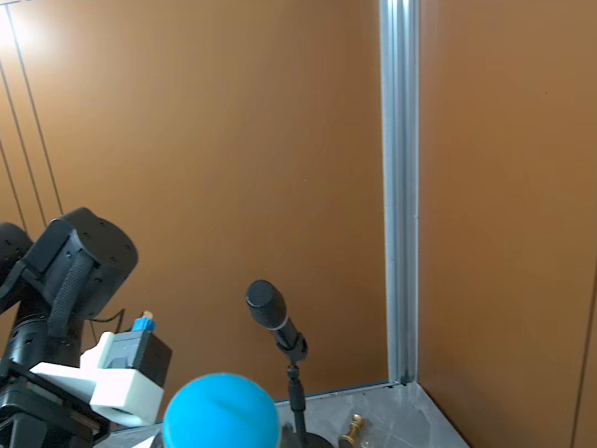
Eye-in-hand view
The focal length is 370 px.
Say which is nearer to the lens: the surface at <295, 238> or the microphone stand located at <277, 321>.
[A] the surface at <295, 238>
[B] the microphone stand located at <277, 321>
[B] the microphone stand located at <277, 321>
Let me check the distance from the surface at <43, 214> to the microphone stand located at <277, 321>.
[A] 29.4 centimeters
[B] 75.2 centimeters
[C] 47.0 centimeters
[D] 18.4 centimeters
[C] 47.0 centimeters
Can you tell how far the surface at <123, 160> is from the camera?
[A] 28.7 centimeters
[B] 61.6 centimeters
[B] 61.6 centimeters
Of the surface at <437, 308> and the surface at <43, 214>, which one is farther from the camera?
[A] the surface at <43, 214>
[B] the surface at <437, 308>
[B] the surface at <437, 308>
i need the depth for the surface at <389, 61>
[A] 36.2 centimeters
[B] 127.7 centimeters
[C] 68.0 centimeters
[C] 68.0 centimeters
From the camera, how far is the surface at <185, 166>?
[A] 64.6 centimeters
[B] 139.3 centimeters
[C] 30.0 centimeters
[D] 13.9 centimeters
[A] 64.6 centimeters
